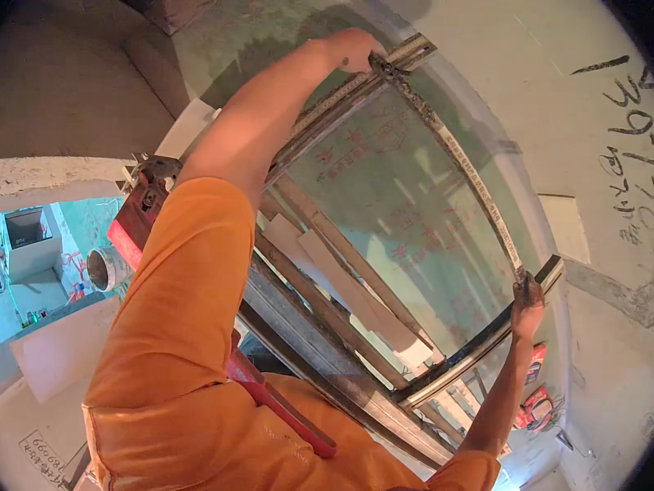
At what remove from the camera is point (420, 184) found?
1227 millimetres

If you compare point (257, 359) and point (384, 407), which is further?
point (257, 359)

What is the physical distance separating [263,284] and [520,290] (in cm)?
57.6

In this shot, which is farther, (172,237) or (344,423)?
(344,423)

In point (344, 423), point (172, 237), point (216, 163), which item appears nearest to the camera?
point (172, 237)

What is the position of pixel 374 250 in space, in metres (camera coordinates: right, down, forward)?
(0.251, 0.026, 1.323)

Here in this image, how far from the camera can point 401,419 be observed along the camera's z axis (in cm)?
54.5

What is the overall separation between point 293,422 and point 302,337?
23.8 centimetres

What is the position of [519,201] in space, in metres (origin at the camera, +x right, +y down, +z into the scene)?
(1.175, -0.280, 1.181)

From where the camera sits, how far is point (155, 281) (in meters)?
0.140

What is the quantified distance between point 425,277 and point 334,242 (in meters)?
1.009

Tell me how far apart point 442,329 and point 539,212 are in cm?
94.6

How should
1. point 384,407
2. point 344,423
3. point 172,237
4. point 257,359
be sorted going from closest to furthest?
point 172,237 < point 344,423 < point 384,407 < point 257,359

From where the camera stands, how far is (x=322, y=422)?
1.216ft

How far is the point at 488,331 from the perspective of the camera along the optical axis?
0.515 metres

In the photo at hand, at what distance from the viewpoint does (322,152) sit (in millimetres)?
1245

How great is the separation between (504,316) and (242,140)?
673mm

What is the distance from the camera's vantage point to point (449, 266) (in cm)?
132.4

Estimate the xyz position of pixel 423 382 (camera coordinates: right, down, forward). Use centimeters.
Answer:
(25.9, 35.1, 54.9)

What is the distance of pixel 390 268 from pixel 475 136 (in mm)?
964

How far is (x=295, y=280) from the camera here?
53.1cm

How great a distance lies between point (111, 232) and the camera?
254 millimetres
